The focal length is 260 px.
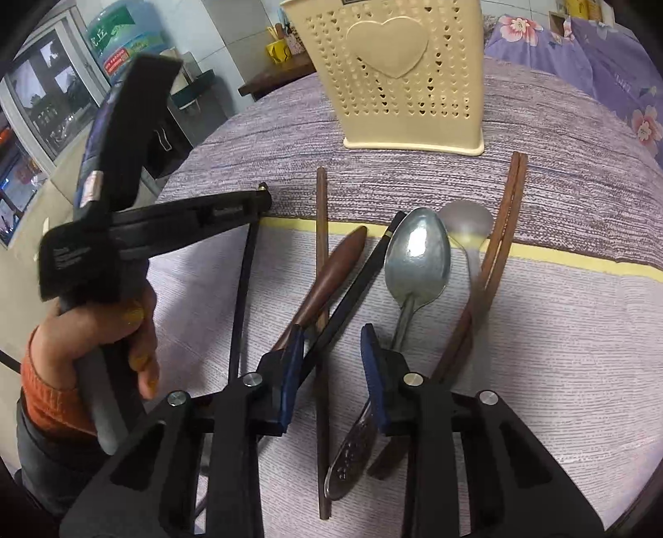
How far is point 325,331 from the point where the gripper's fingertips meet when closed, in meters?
0.007

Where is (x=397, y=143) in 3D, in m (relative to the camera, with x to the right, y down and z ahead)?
(0.058, -0.110, 0.203)

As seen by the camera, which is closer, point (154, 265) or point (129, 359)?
point (129, 359)

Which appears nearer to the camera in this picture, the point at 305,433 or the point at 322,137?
the point at 305,433

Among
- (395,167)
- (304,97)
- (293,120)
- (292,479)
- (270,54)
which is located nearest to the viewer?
(292,479)

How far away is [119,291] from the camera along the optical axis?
0.287ft

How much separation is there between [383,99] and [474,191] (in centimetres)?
10.1

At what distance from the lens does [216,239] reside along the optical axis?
0.21 metres

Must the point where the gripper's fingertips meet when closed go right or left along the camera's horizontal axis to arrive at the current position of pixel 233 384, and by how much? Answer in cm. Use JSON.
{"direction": "left", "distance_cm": 3.4}

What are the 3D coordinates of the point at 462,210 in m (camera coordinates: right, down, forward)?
(0.086, -0.037, 0.150)

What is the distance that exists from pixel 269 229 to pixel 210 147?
285 millimetres

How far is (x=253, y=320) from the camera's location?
0.507 ft

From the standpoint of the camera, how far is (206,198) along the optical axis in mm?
100

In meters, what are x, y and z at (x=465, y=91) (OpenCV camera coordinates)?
(0.096, -0.127, 0.132)

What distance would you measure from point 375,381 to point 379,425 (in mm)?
19

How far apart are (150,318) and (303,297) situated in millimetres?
92

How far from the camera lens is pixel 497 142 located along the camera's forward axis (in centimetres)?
17.7

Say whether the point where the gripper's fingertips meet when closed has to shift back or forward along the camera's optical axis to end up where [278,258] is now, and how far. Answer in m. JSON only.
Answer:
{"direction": "forward", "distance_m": 0.048}

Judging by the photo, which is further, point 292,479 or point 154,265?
point 154,265

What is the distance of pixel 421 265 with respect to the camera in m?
0.12

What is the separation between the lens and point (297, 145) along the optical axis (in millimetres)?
260

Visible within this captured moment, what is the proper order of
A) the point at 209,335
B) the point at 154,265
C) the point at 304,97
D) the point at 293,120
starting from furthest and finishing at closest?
the point at 304,97 > the point at 293,120 > the point at 154,265 > the point at 209,335

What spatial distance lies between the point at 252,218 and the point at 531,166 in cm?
21.9

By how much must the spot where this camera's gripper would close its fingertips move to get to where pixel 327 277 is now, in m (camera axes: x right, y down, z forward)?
(-0.004, -0.031, 0.010)

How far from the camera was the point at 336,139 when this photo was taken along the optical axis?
0.24 m

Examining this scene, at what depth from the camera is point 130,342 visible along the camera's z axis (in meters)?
0.10

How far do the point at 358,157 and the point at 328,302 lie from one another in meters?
0.14
